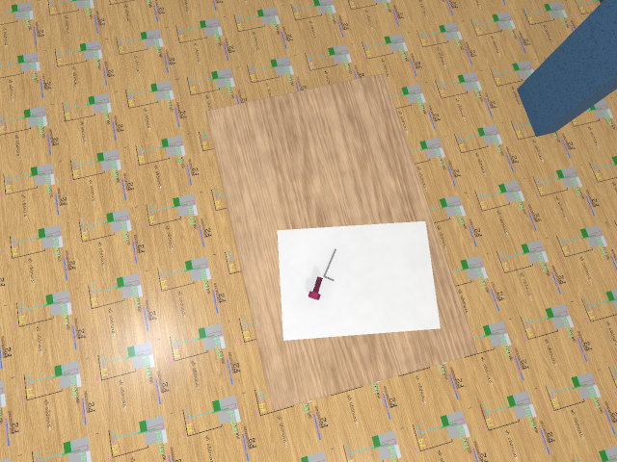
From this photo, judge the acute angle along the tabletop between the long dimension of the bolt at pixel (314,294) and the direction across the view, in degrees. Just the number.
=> 72
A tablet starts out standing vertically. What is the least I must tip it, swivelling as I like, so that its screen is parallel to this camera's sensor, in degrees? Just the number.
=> 77
